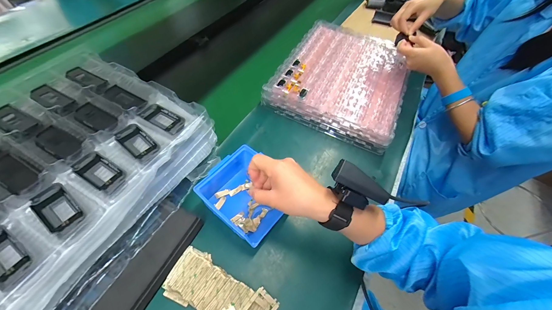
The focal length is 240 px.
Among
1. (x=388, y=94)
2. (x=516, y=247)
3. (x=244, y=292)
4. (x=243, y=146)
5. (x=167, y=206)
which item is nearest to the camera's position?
(x=516, y=247)

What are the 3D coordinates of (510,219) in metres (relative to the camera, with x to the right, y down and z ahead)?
(1.240, 0.339, 1.244)

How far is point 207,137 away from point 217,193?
0.344ft

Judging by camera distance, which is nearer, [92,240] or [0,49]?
[92,240]

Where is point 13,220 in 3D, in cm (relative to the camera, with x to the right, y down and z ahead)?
(-30.8, 7.7, 27.6)

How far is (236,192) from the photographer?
441 mm

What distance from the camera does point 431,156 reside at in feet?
2.286

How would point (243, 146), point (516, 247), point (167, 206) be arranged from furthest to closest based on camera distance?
point (243, 146), point (167, 206), point (516, 247)

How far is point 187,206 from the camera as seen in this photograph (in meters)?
0.407

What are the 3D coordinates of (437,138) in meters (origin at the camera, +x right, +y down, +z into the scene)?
(0.467, -0.048, 0.680)

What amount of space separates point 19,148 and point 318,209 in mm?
422

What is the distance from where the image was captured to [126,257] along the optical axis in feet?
1.113

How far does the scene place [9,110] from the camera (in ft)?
1.194

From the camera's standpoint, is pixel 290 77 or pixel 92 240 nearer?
pixel 92 240

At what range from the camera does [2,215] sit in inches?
10.91

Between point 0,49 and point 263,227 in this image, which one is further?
point 0,49

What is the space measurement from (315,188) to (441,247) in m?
0.162

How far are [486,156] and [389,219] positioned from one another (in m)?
0.363

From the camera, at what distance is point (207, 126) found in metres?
0.413

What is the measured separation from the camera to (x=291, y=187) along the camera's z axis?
0.307 meters

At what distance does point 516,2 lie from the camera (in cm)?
53.4

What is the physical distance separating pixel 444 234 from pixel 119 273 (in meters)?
0.434

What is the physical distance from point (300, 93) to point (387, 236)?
368 millimetres
